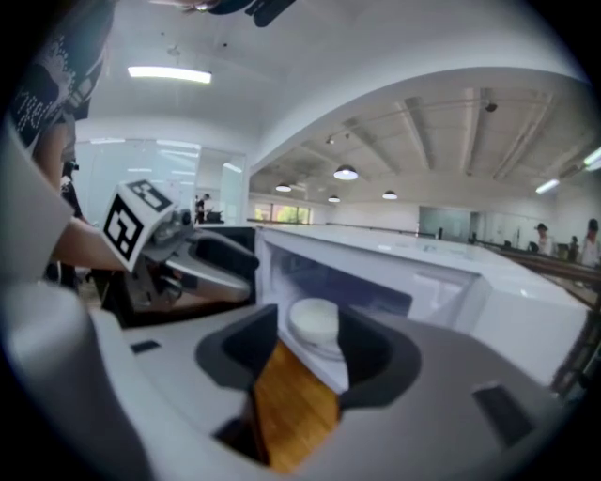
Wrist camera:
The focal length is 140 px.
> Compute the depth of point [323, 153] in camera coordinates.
About 402.6 cm from the camera.
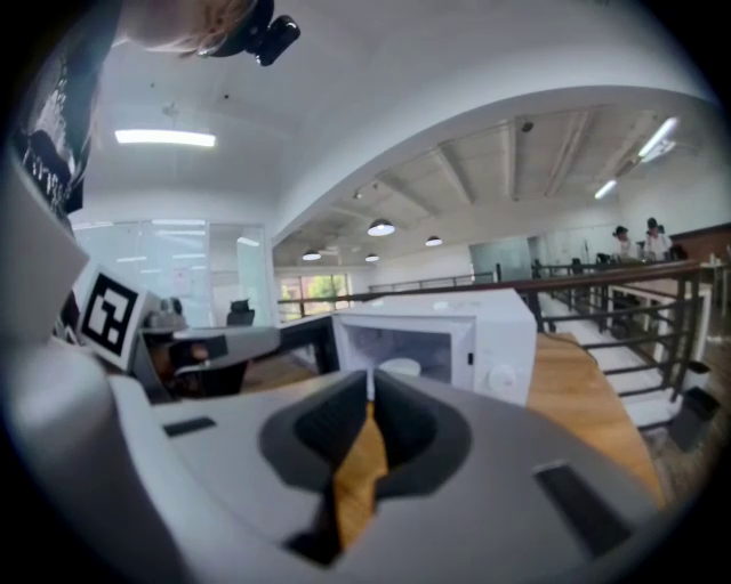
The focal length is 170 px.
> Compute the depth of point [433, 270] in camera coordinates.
About 524.1 cm from the camera.
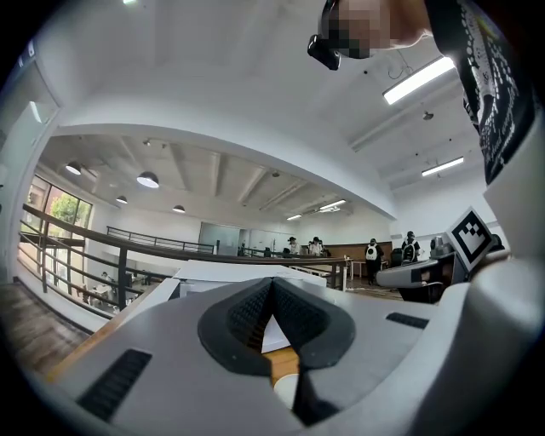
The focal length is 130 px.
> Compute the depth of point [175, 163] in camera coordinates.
About 314.8 cm from the camera.
